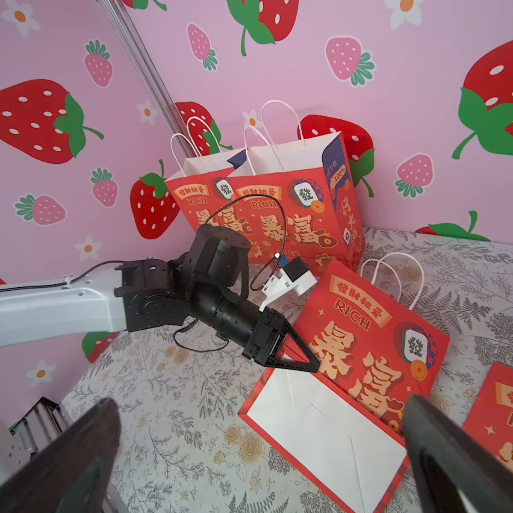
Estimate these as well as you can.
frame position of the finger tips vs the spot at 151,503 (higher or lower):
higher
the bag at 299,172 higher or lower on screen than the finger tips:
higher
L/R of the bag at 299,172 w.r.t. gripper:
right
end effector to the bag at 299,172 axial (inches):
17.0
